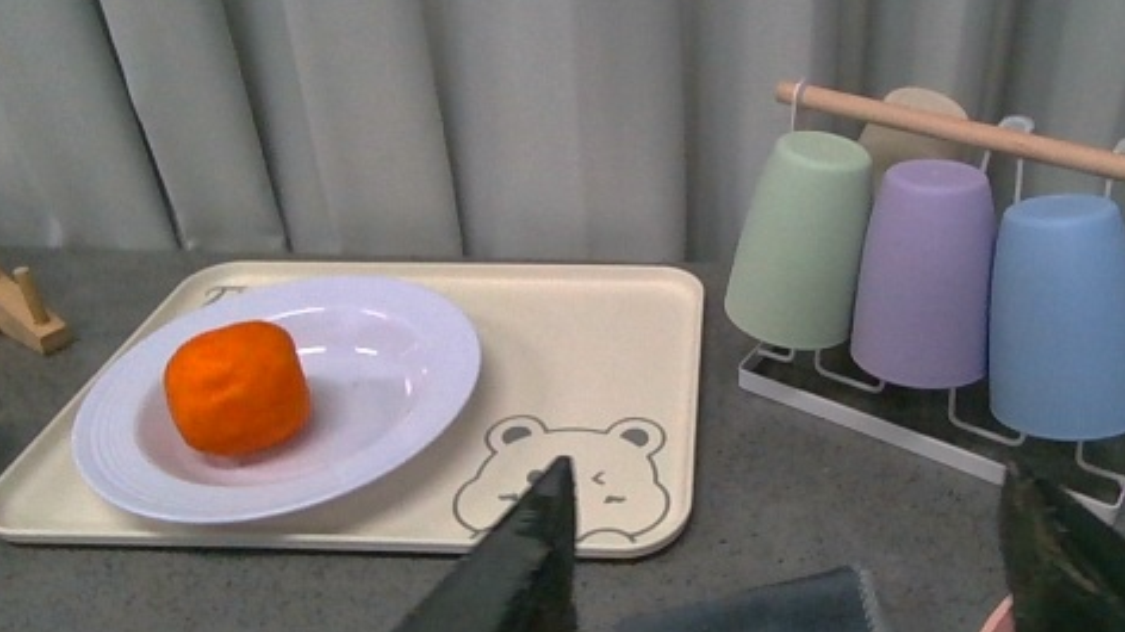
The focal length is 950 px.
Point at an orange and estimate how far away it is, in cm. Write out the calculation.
Pixel: (239, 392)
Edge pixels: (217, 330), (254, 448)
Span in pixels = √((254 − 217)² + (448 − 330)²) = 124 px
Real span ≈ 6.8 cm
Depth = focal length × real span ÷ span in pixels = 950 × 6.8 ÷ 124 = 52.1 cm
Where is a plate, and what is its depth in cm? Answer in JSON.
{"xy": [387, 349], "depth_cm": 62.6}
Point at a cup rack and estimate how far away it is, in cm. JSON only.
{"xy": [947, 428], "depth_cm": 54.7}
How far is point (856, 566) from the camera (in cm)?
45.2
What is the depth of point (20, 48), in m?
0.666
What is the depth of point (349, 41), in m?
0.649
